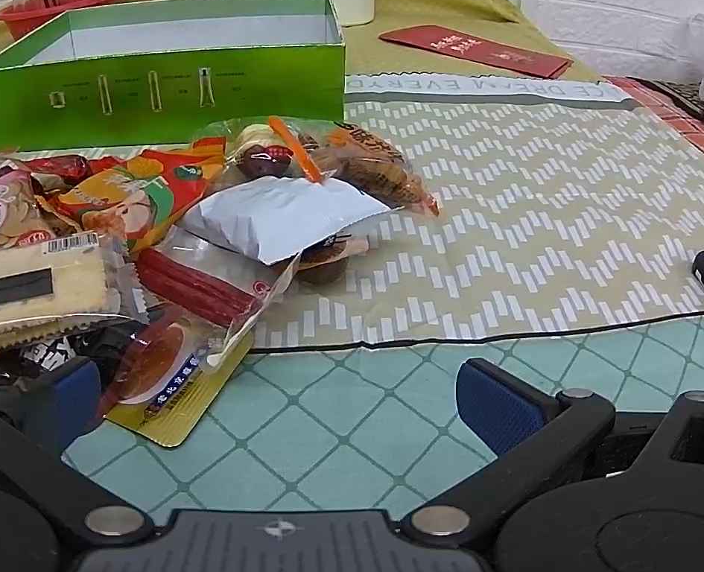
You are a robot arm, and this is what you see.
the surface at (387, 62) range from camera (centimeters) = 54.0
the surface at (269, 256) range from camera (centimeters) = 22.0
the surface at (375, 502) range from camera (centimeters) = 17.7
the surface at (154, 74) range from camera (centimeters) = 33.6
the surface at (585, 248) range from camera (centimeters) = 29.1
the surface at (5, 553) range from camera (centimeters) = 4.5
